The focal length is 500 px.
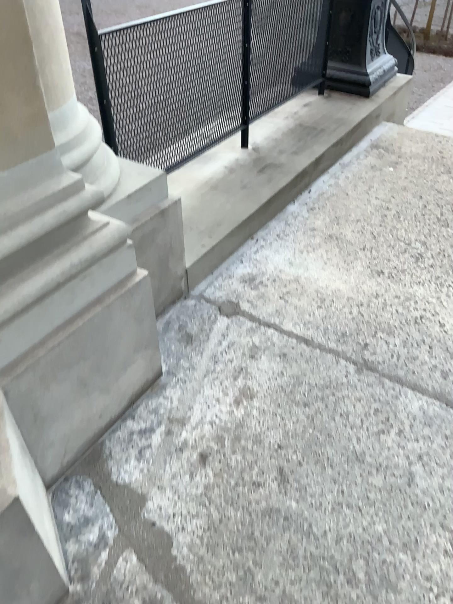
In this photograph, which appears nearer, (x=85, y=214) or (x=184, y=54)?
(x=85, y=214)

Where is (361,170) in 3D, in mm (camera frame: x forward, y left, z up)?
(3254, -875, 811)

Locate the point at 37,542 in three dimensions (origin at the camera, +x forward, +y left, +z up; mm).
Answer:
(1088, 405, -533)

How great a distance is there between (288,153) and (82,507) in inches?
91.5

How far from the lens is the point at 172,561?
1353 millimetres

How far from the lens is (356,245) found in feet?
8.37

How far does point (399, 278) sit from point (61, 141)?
1599mm

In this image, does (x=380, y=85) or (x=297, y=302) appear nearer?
(x=297, y=302)

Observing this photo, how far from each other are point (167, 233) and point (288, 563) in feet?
3.92

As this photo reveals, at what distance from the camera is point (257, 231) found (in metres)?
2.58

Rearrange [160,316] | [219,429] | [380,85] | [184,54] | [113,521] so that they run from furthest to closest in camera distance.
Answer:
[380,85], [184,54], [160,316], [219,429], [113,521]

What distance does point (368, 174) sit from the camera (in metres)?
3.19

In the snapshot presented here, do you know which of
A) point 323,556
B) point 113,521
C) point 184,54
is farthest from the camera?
point 184,54

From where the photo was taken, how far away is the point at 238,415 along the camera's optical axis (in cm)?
173

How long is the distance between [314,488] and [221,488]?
0.28 metres

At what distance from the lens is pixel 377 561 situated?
1342 mm

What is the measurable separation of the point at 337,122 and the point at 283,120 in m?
0.38

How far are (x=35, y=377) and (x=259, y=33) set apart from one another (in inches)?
90.8

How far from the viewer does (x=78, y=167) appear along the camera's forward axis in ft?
5.01

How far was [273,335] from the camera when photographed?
204 centimetres

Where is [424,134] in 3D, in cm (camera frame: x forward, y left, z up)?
(372, -147, 119)

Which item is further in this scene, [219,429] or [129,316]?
[219,429]

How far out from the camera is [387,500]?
4.86ft
